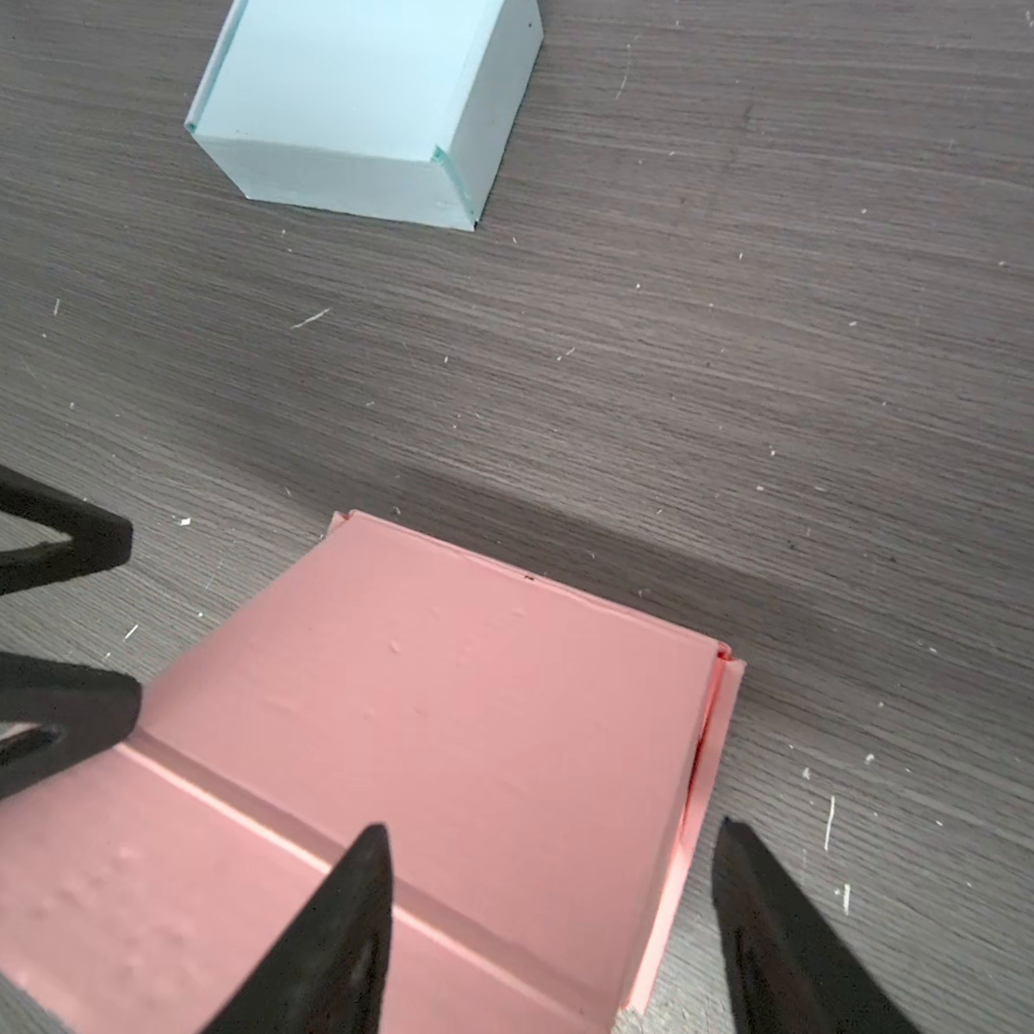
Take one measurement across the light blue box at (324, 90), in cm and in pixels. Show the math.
Physical size ~ 15.8 cm
Endpoints: (205, 73), (514, 117)
Size in the image = sqrt((514 - 205)**2 + (117 - 73)**2) = 312 px
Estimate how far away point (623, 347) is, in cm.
25.2
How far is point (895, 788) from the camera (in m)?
0.20
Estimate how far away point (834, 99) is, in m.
0.25
